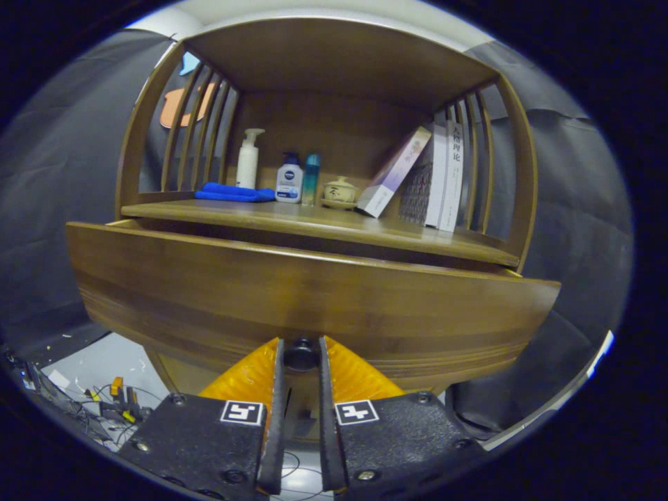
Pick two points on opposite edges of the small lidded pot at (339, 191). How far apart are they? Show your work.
Actual size ≈ 7.3 cm
Edge pixels: (323, 190), (357, 196)
Size in pixels = √((357 − 323)² + (196 − 190)²) = 35 px
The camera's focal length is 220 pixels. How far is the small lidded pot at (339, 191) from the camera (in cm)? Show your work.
Depth = focal length × actual size / size in pixels = 220 × 7.3 / 35 = 45.9 cm
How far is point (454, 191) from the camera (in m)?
0.338
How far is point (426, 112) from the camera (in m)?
0.404
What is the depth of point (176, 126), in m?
0.278
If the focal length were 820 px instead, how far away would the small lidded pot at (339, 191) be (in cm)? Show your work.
Depth = focal length × actual size / size in pixels = 820 × 7.3 / 35 = 171.0 cm
